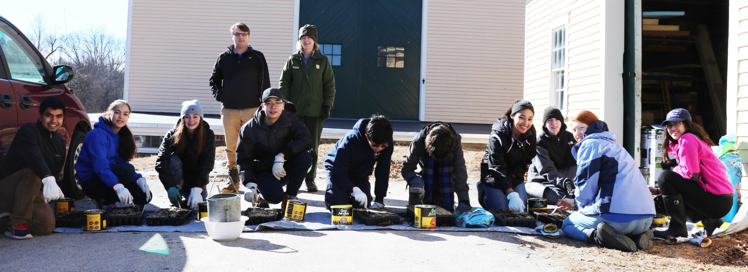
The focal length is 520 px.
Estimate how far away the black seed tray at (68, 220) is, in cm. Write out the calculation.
Opposite edges: (55, 219), (86, 219)
Real span ≈ 23.6 cm
Span in pixels = 86 − 55 = 31 px
Depth = focal length × real span / span in pixels = 520 × 23.6 / 31 = 395.9 cm
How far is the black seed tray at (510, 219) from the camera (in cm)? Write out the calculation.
Opposite edges: (494, 217), (536, 219)
Real span ≈ 34.3 cm
Span in pixels = √((536 − 494)² + (219 − 217)²) = 42 px
Depth = focal length × real span / span in pixels = 520 × 34.3 / 42 = 424.7 cm
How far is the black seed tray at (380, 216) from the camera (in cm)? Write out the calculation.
Opposite edges: (354, 217), (400, 216)
Real span ≈ 37.2 cm
Span in pixels = √((400 − 354)² + (217 − 216)²) = 46 px
Depth = focal length × real span / span in pixels = 520 × 37.2 / 46 = 420.5 cm
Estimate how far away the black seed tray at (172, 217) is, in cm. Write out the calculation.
Opposite edges: (146, 217), (191, 216)
Real span ≈ 35.0 cm
Span in pixels = √((191 − 146)² + (217 − 216)²) = 45 px
Depth = focal length × real span / span in pixels = 520 × 35.0 / 45 = 404.4 cm
